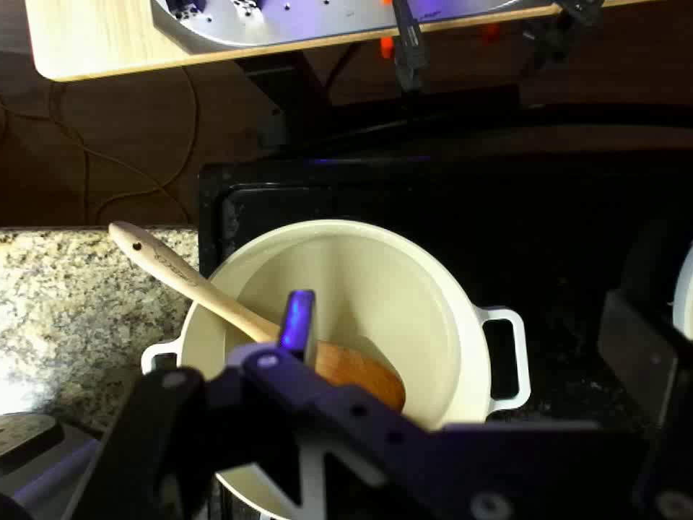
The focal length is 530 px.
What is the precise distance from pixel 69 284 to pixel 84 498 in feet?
1.961

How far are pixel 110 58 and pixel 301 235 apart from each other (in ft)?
0.997

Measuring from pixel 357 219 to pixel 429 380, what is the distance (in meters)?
0.169

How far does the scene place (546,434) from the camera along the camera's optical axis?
0.308ft

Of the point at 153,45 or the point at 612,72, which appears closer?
the point at 153,45

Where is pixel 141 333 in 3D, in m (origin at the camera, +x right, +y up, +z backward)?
(-0.231, -0.083, -0.607)

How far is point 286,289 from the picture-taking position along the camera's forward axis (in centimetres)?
49.7

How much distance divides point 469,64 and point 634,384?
1.370 metres

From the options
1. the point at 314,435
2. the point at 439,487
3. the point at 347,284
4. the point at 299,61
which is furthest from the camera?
the point at 299,61

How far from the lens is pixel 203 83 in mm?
1445

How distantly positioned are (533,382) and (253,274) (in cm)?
28.6

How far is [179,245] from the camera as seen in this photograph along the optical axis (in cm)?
59.7

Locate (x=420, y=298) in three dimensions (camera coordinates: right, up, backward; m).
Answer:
(0.067, -0.035, -0.477)

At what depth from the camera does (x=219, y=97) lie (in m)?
1.443

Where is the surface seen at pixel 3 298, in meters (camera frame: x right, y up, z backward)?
(-0.392, -0.044, -0.620)

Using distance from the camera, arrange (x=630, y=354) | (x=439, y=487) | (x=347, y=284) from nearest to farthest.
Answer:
(x=439, y=487)
(x=630, y=354)
(x=347, y=284)

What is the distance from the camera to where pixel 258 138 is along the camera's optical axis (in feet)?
4.712

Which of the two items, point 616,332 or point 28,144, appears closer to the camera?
point 616,332

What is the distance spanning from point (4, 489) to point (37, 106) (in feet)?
4.372

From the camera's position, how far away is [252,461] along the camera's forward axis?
0.118 m

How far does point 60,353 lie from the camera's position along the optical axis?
2.026 feet

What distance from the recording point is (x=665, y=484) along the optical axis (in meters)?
0.071

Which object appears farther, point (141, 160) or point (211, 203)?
point (141, 160)
